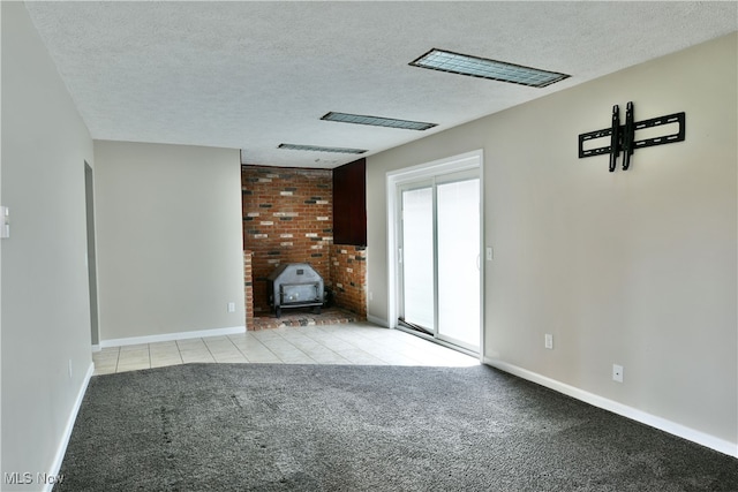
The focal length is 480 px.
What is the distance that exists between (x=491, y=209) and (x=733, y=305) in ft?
6.53

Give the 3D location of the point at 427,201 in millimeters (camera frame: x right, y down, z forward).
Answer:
(652, -504, 5418)

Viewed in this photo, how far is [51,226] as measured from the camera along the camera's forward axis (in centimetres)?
265

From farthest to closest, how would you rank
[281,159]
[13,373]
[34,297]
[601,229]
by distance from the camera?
[281,159]
[601,229]
[34,297]
[13,373]

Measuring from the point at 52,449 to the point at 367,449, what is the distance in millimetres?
1616

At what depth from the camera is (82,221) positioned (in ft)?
12.7

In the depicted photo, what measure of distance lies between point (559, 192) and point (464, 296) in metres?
1.62

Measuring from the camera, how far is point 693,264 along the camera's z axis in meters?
2.72

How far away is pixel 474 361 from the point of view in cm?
448

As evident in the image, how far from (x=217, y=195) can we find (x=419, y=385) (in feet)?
10.9

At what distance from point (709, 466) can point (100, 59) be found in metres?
3.94

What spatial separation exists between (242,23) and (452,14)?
38.9 inches

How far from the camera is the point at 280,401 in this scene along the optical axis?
11.4ft

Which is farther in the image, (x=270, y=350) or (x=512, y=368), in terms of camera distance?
(x=270, y=350)

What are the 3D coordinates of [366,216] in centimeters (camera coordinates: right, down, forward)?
(-4, -41, 658)

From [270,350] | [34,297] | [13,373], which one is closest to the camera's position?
[13,373]

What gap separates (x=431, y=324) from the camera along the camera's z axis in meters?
5.47

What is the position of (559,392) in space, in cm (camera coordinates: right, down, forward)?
(141, 108, 358)

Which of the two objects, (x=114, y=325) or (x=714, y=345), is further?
(x=114, y=325)

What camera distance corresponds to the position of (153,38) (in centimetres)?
246

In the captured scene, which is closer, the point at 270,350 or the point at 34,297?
the point at 34,297

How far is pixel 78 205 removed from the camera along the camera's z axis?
3705 millimetres

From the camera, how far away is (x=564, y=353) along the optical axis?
3568mm
